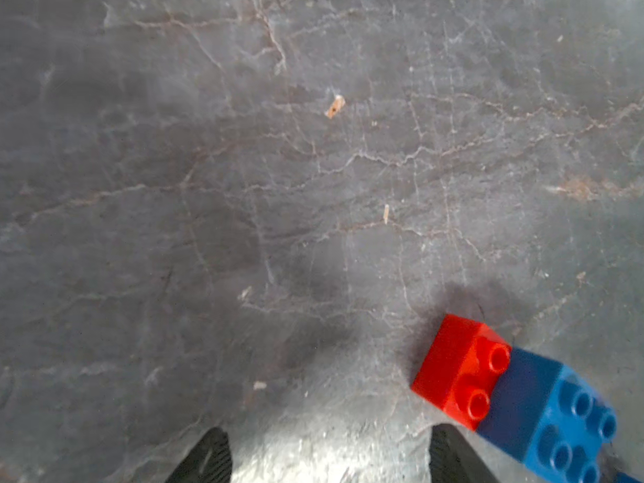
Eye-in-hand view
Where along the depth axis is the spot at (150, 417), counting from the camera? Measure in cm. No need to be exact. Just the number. 10
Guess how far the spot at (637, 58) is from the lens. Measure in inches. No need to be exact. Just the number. 7
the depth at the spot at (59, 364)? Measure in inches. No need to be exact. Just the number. 4
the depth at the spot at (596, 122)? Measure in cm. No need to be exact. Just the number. 17
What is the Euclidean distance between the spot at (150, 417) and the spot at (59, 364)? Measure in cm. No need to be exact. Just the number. 3
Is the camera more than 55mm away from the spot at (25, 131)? Yes.
